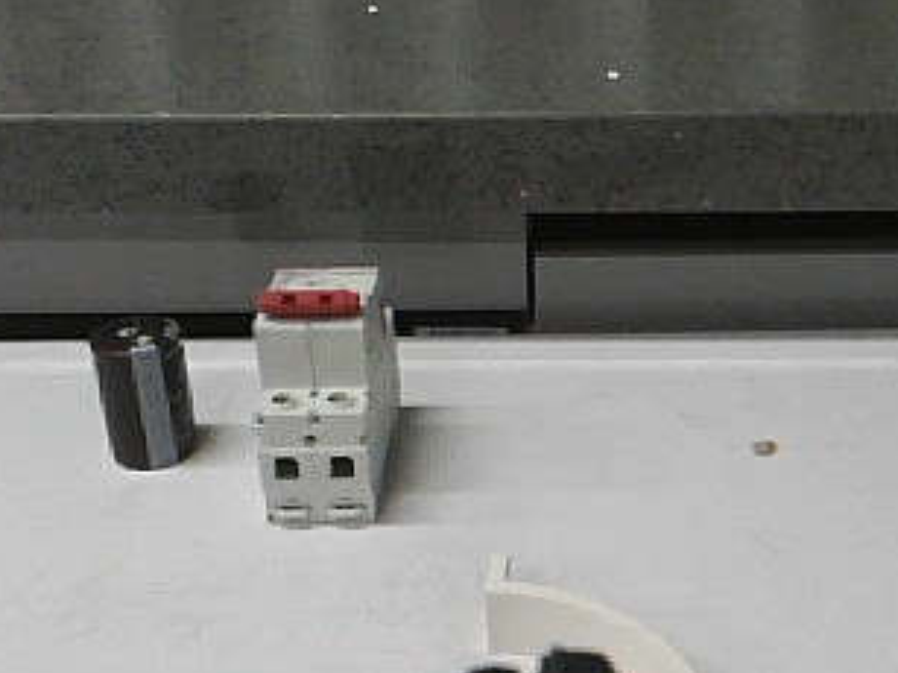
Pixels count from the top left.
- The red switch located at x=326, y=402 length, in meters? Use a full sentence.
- Tip to tip, the red switch located at x=326, y=402 measures about 0.083 meters.
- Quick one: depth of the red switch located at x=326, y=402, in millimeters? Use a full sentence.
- The distance between the lens and the red switch located at x=326, y=402 is 449 millimeters.
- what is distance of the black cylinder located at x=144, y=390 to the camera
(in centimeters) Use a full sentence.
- From the viewpoint of this photo, the black cylinder located at x=144, y=390 is 48.3 centimeters away.
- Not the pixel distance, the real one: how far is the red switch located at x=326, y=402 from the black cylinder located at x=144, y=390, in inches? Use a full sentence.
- Measured in 3D, the distance from the red switch located at x=326, y=402 to the black cylinder located at x=144, y=390 is 2.9 inches.
